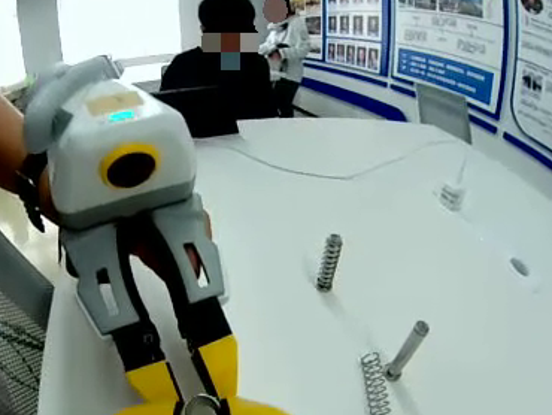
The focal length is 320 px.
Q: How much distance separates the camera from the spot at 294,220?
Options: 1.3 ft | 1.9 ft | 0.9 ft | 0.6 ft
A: 1.3 ft
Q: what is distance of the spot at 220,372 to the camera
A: 0.4 ft
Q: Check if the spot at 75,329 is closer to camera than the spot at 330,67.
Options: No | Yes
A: Yes
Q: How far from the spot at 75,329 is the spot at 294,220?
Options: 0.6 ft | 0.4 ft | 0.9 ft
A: 0.9 ft
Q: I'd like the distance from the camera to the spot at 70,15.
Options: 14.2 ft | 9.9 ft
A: 9.9 ft
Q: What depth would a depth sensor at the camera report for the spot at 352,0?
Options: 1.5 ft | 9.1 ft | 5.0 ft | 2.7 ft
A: 9.1 ft
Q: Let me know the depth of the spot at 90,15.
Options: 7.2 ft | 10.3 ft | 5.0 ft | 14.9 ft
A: 10.3 ft
